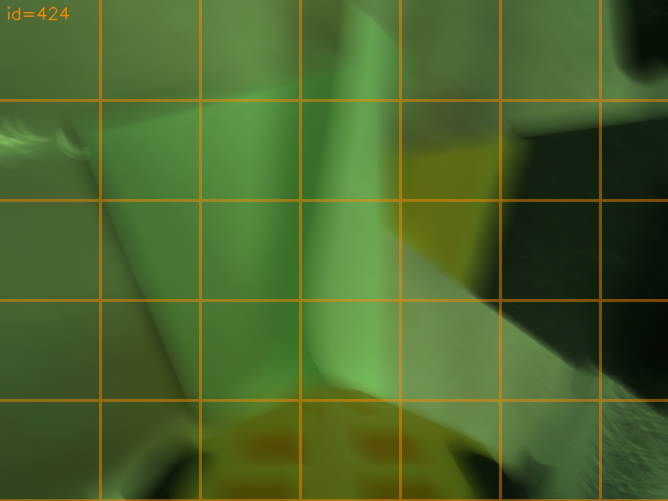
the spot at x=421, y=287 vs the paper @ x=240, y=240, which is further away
the spot at x=421, y=287

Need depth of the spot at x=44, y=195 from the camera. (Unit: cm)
6.1 cm

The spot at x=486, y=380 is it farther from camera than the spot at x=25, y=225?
yes

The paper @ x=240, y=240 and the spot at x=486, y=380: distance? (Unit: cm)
20.5 cm

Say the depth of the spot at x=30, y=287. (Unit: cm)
6.3 cm

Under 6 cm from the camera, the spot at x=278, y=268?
no

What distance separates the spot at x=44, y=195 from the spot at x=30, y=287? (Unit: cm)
1.4 cm

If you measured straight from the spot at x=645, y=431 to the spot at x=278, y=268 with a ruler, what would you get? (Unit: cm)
67.6 cm

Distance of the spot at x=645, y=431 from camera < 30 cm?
no

